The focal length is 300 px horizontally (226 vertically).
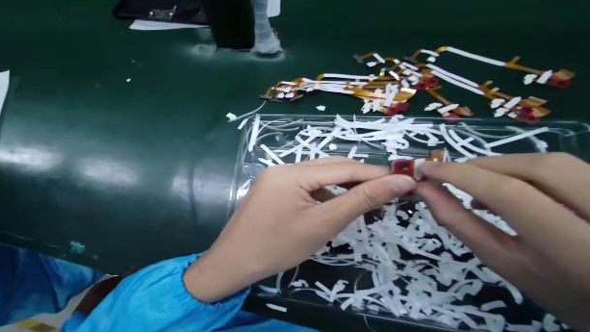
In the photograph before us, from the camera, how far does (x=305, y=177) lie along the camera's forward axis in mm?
184

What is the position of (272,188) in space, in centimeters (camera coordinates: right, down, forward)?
(-1.4, 1.8, 18.0)

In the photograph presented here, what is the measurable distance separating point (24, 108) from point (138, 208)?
265 mm

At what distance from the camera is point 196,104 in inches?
13.07

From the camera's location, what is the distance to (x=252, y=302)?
27.5 centimetres

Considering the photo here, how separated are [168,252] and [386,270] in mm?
199

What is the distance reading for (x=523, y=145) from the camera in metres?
0.319

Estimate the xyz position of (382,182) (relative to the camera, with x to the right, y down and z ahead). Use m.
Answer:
(0.046, 0.012, 0.191)

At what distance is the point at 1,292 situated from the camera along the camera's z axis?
1.102ft

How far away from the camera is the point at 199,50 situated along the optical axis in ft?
1.141

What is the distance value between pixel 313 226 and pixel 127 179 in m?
0.230

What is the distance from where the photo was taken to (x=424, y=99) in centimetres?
33.2

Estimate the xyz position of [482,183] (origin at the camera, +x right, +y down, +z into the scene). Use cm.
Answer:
(7.7, 1.0, 15.7)

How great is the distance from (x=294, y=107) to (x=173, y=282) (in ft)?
0.805

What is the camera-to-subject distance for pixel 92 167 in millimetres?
303

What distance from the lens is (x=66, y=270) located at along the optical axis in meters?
0.457

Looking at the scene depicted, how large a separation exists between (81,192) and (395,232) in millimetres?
324
